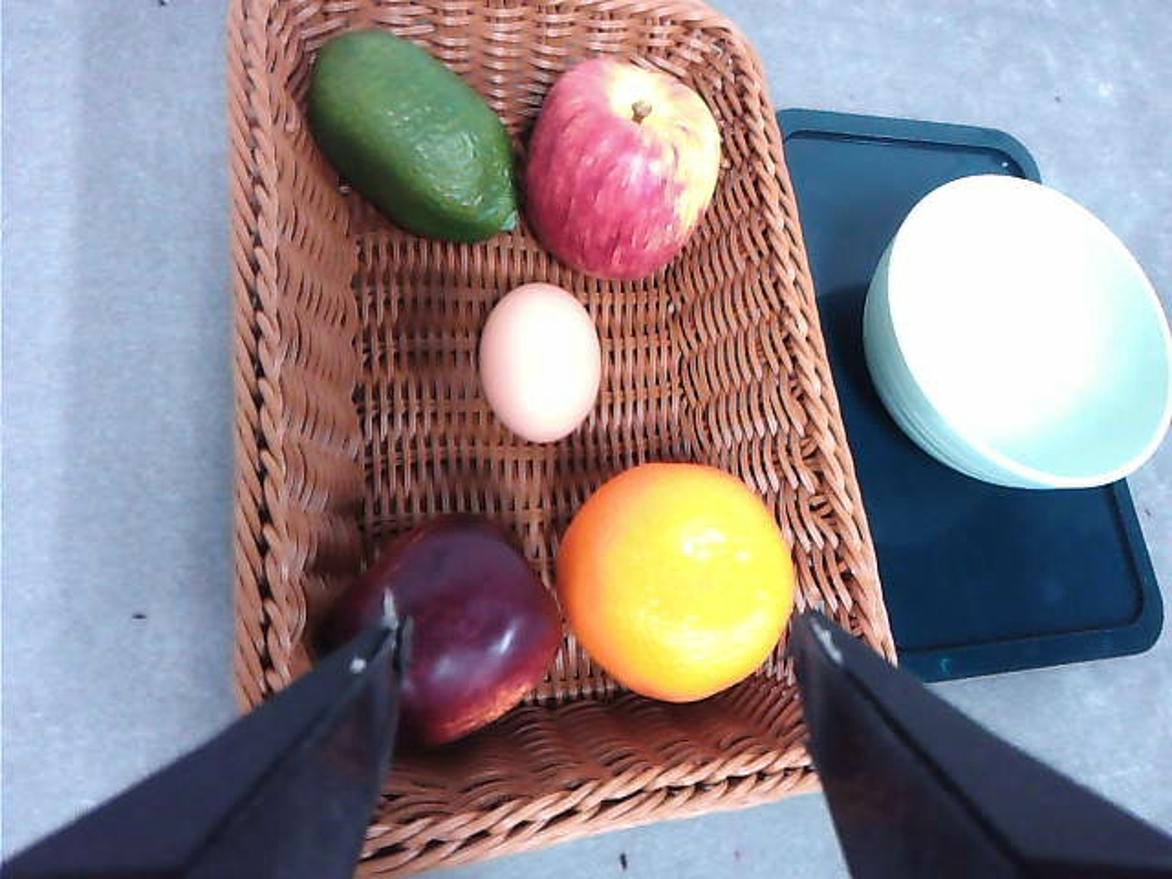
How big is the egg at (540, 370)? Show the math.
Actual size: about 5.9 cm
Edges: (540, 282), (540, 442)
Size in the image = 442 - 282 = 160 px
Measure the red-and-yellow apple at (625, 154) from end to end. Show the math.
Actual size: about 7.6 cm
Edges: (586, 272), (653, 72)
Size in the image = sqrt((653 - 586)^2 + (272 - 72)^2) = 211 px
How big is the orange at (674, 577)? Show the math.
Actual size: about 7.3 cm
Edges: (599, 491), (754, 667)
Size in the image = sqrt((754 - 599)^2 + (667 - 491)^2) = 235 px
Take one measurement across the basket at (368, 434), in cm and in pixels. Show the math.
Actual size: about 19.8 cm
Edges: (234, 353), (822, 345)
Size in the image = sqrt((822 - 234)^2 + (353 - 345)^2) = 588 px
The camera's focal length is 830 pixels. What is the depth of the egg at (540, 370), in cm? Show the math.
Distance = focal length * actual size / size in the image = 830 * 5.9 / 160 = 30.6 cm
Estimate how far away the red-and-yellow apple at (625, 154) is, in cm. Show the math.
Distance = focal length * actual size / size in the image = 830 * 7.6 / 211 = 29.9 cm
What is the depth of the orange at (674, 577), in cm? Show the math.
Distance = focal length * actual size / size in the image = 830 * 7.3 / 235 = 25.8 cm
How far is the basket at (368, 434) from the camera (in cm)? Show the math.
Distance = focal length * actual size / size in the image = 830 * 19.8 / 588 = 27.9 cm
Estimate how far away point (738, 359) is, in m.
0.324
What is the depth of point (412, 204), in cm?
29.8
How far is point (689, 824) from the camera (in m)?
0.302
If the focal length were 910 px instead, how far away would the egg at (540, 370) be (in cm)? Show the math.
Distance = focal length * actual size / size in the image = 910 * 5.9 / 160 = 33.6 cm
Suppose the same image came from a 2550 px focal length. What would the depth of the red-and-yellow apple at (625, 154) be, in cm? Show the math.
Distance = focal length * actual size / size in the image = 2550 * 7.6 / 211 = 91.8 cm
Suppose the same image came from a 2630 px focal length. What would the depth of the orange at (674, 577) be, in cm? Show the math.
Distance = focal length * actual size / size in the image = 2630 * 7.3 / 235 = 81.7 cm
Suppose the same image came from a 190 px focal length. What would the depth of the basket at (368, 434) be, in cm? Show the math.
Distance = focal length * actual size / size in the image = 190 * 19.8 / 588 = 6.4 cm
